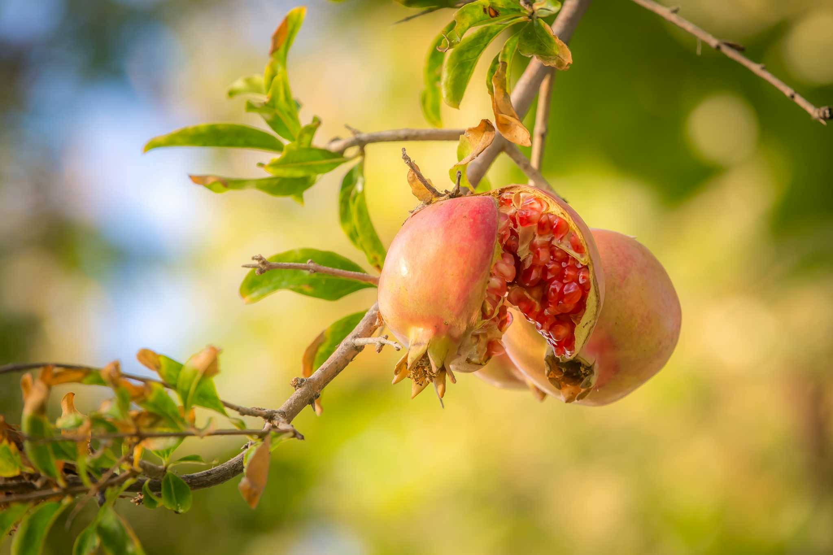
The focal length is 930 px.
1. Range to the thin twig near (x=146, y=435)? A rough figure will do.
Somewhere near 33 centimeters.
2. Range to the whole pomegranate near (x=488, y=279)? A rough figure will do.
Somewhere near 36 centimeters.
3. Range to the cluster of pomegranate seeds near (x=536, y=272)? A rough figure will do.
Somewhere near 40 centimeters.
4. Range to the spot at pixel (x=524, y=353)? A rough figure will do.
Somewhere near 43 centimeters.
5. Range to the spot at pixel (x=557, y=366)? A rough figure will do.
Somewhere near 41 centimeters.
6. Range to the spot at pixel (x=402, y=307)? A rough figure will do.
Somewhere near 36 centimeters.
